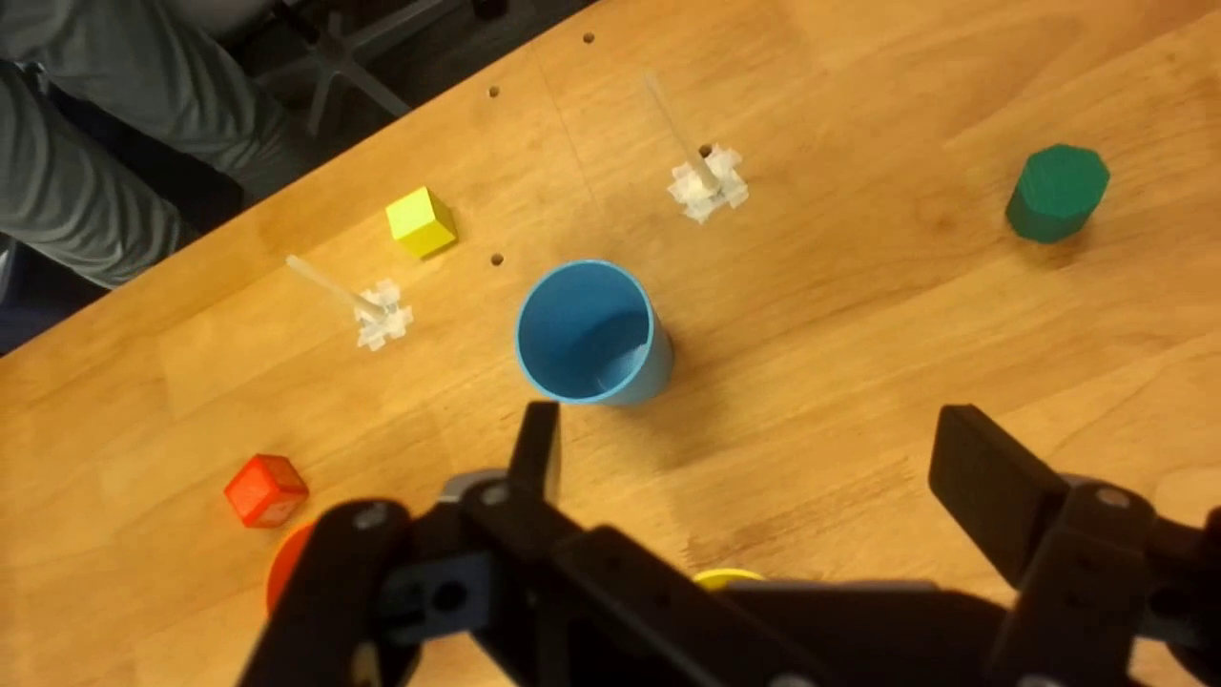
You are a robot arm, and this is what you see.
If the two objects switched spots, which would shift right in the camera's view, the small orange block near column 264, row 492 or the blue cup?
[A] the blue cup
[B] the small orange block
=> B
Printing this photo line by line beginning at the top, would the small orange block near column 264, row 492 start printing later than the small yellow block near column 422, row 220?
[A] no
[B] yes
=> B
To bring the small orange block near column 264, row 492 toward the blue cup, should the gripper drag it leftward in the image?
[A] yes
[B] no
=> B
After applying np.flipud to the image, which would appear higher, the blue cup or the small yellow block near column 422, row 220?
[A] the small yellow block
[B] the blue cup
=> B
